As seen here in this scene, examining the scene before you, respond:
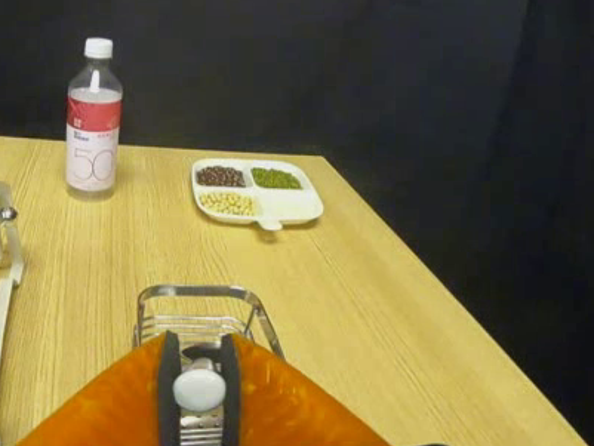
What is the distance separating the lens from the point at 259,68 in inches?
27.94

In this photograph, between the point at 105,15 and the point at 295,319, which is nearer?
the point at 295,319

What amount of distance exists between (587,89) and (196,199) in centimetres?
63.7

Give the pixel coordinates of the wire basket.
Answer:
[205, 317]

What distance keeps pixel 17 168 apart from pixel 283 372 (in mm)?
514

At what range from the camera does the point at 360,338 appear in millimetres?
380

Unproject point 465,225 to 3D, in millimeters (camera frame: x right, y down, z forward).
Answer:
(360, 19, 995)

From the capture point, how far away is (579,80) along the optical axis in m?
0.67

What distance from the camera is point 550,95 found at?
733 millimetres

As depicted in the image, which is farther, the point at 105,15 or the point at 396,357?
the point at 105,15

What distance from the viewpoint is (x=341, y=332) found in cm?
38.3

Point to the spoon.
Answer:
(199, 388)

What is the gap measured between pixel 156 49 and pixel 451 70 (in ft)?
1.68

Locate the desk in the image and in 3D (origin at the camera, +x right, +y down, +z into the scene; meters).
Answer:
(390, 329), at (0.080, 0.103, 0.394)

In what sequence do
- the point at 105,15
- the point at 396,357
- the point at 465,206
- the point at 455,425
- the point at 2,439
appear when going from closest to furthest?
the point at 2,439, the point at 455,425, the point at 396,357, the point at 105,15, the point at 465,206

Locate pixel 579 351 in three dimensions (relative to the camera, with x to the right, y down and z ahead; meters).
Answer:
(0.481, 0.266, 0.687)

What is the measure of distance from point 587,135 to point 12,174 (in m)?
0.83

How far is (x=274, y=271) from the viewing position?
17.51 inches

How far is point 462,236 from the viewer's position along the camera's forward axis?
1.01 m

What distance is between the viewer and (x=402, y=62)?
0.77m
